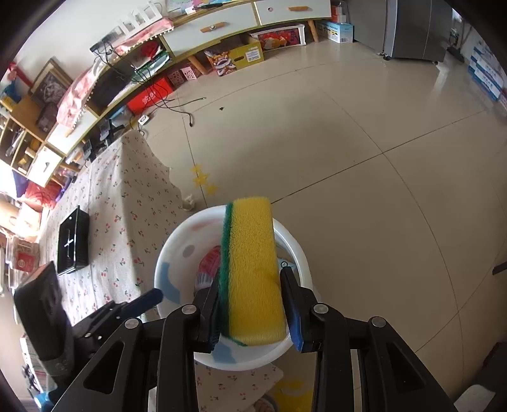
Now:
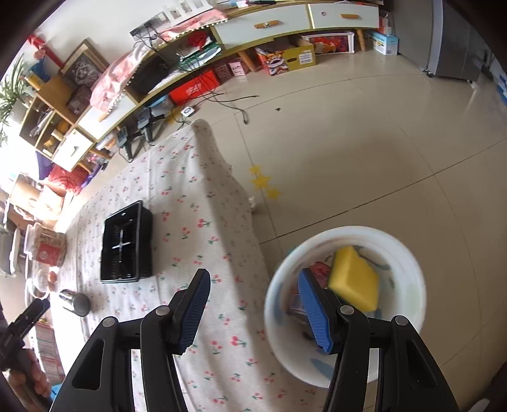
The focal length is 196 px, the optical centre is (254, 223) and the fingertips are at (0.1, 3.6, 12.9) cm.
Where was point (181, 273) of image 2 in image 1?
[103, 260]
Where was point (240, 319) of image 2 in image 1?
[136, 294]
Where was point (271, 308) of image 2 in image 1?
[158, 285]
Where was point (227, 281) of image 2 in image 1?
[128, 263]
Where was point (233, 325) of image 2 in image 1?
[133, 299]
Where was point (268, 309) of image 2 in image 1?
[156, 285]
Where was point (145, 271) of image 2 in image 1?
[83, 261]
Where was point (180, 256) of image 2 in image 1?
[103, 246]
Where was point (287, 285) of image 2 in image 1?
[179, 265]
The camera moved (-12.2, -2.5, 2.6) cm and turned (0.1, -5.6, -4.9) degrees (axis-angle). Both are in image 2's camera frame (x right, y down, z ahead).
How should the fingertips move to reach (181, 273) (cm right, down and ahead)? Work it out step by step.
Same point in image 1: (103, 260)
Lens distortion: too large to triangulate
Depth by eye ≈ 22.6 cm
Right of the camera ≈ -9.2 cm
Down from the camera ≈ 6.3 cm
Offset = (right, down, depth) - fingertips = (-9.2, 6.3, 22.6) - (0.1, 3.6, 12.9) = (-9.3, 2.7, 9.7) cm
Is that point where the fingertips would close? no
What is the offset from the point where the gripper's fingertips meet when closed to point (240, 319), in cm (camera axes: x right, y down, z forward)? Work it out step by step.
Same point in image 1: (136, 294)
Lens distortion: too large to triangulate
Depth by eye ≈ 19.2 cm
Right of the camera ≈ -1.6 cm
Down from the camera ≈ 10.4 cm
Offset = (right, down, depth) - fingertips = (-1.6, 10.4, 19.2) - (0.1, 3.6, 12.9) = (-1.7, 6.8, 6.3) cm
Is that point where the fingertips would close? no
